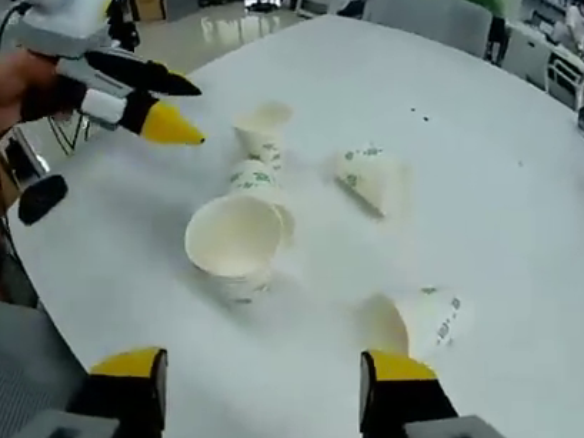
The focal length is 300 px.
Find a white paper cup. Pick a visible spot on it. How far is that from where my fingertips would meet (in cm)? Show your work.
Where the fingertips would meet: at (286, 328), depth: about 12.8 cm
White paper cup: at (236, 234), depth: about 22.6 cm
Ahead = object depth - fingertip depth = 22.6 - 12.8 = 9.8 cm
Right of the fingertips: about -3.1 cm
Down from the fingertips: about -3.4 cm
Distance = sqrt(ahead^2 + right^2 + down^2) = sqrt(9.8^2 + (-3.1)^2 + (-3.4)^2) = 10.8 cm
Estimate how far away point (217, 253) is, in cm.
21.3
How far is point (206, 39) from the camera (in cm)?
296.5
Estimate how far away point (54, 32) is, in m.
0.151
